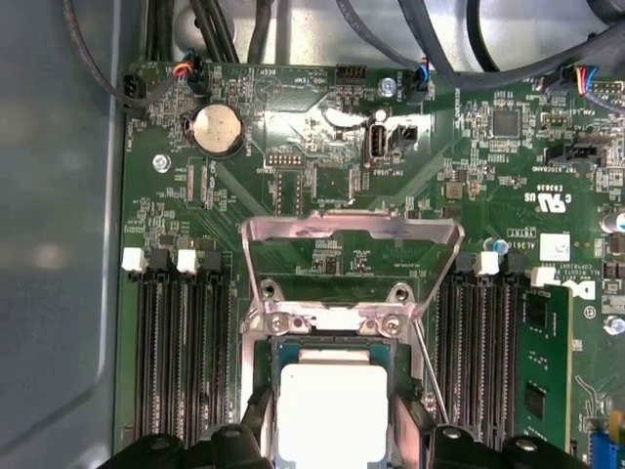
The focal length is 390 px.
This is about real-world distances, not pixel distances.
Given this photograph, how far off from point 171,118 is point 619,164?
196 millimetres

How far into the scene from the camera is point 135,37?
171mm

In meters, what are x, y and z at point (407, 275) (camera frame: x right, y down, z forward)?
(0.041, 0.015, 0.165)

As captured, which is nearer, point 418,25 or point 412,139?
point 418,25

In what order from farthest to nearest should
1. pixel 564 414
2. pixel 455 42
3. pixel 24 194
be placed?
pixel 455 42
pixel 564 414
pixel 24 194

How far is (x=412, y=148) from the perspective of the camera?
6.56 inches

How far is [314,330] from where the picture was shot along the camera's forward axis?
157 millimetres

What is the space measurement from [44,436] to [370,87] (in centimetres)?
17.5

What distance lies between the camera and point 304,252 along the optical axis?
6.48 inches

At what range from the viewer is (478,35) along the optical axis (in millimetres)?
170

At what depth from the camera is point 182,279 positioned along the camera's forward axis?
15.7 cm

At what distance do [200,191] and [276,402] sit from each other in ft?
0.299

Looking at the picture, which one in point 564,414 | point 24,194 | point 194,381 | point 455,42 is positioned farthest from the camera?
point 455,42

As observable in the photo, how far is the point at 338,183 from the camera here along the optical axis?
0.543 feet

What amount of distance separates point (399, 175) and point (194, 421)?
13.5 centimetres

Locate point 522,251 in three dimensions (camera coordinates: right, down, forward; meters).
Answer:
(0.092, 0.005, 0.167)

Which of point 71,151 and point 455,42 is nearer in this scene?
point 71,151

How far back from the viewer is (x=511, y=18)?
0.597 feet

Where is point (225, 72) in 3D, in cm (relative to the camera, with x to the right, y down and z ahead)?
(-3.7, -7.2, 16.5)

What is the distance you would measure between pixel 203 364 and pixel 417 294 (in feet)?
0.311

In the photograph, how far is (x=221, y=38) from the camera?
177mm

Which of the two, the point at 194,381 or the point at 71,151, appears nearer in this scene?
the point at 71,151

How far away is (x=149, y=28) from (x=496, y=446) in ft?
0.790
